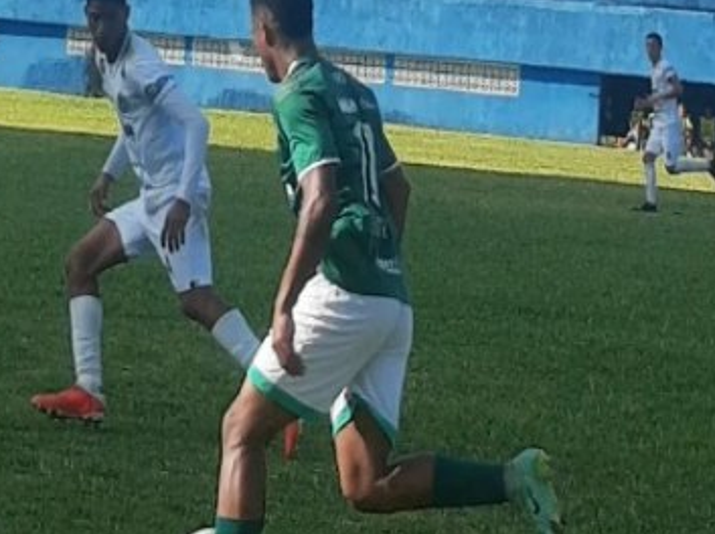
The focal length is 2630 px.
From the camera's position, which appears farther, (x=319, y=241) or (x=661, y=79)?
(x=661, y=79)

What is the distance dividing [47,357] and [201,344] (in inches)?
45.7

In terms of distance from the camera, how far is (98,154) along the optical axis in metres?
27.7

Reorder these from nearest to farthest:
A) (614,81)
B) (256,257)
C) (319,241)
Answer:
1. (319,241)
2. (256,257)
3. (614,81)

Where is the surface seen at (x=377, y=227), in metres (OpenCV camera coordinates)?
(0.06, -0.11, 7.18)

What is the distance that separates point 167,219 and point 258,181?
15481 mm

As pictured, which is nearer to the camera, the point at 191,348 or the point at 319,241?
the point at 319,241

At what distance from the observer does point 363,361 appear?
282 inches

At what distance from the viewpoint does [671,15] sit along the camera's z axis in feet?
158

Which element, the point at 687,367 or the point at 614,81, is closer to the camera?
the point at 687,367

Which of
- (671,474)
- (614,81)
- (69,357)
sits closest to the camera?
(671,474)

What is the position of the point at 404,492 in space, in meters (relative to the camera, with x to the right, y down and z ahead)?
(0.13, 0.63, 7.39)

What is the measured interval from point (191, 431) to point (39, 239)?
24.0ft

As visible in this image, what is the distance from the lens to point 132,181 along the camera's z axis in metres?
25.0

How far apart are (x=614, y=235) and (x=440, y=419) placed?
1104cm

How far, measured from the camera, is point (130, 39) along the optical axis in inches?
423

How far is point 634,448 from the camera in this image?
1091 centimetres

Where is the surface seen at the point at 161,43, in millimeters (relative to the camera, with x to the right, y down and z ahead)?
(-3831, -4366, 51041)

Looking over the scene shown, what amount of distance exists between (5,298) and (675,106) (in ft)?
45.9

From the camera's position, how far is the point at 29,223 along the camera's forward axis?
18.8 m

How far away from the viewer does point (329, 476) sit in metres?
9.76

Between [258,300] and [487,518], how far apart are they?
6145 mm

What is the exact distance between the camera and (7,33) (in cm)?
5130
